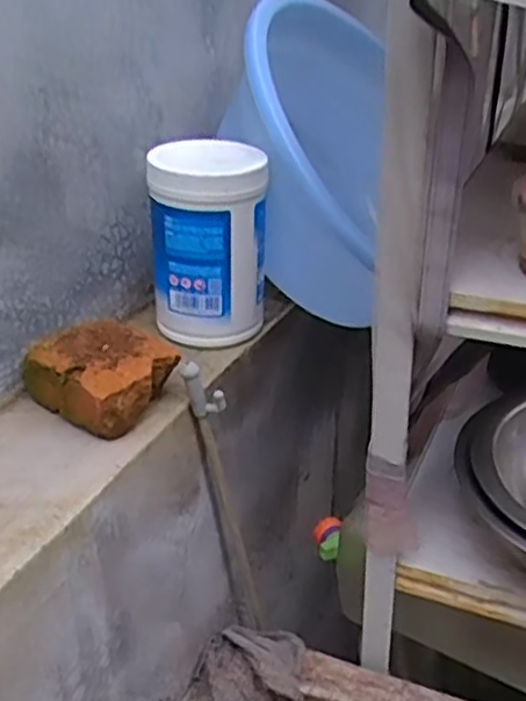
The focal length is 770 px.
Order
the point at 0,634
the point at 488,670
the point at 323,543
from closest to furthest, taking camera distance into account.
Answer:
the point at 0,634 → the point at 488,670 → the point at 323,543

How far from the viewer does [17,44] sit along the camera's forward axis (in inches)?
22.60

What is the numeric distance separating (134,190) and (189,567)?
0.35m

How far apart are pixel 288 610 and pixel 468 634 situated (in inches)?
8.26

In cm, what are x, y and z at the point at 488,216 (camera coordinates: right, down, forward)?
(22.8, -13.5, 78.1)

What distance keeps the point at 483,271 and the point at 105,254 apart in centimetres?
32.9

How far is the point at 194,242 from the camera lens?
64.8cm

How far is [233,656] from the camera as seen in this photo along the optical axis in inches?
27.98

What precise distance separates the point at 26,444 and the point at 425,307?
0.31 metres

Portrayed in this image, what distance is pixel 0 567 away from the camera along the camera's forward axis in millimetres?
465

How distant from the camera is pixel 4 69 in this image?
564 millimetres

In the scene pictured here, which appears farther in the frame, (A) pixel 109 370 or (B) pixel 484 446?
(B) pixel 484 446

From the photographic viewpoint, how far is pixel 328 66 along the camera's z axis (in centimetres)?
84.7

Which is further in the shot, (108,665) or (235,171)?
(235,171)

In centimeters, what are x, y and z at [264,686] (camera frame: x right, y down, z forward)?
(0.1, 31.0, 69.3)

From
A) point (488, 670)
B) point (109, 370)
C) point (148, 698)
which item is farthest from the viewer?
point (488, 670)

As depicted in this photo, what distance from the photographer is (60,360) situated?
22.96 inches

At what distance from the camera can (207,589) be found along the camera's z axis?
713mm

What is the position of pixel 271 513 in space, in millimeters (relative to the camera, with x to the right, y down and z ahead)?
(9, 176, 824)

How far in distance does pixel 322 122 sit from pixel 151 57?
24.1 centimetres

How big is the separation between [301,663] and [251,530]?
0.452 ft

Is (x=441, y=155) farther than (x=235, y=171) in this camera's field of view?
No

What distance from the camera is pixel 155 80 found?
2.382ft
